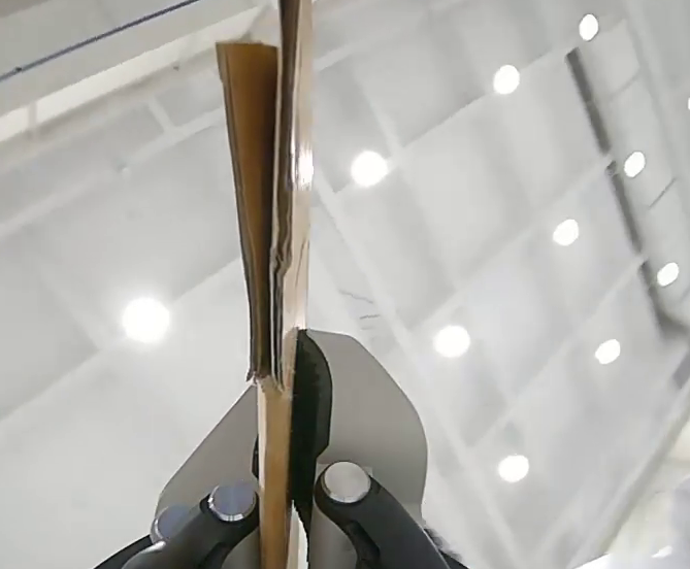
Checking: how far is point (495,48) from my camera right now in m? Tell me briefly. The range from the camera to point (495,48) is 3.81 m.
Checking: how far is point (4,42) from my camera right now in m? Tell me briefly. The range from the camera to point (4,42) is 2.20 m.
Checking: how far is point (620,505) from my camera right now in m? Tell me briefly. The range from the camera to point (620,505) is 4.10 m.
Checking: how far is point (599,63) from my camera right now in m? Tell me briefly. The range from the camera to point (599,63) is 4.28 m.
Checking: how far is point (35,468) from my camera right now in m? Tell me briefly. The range from the camera to point (35,468) is 2.19 m.
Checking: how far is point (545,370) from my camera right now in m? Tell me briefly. The range from the camera to point (545,370) is 3.83 m.
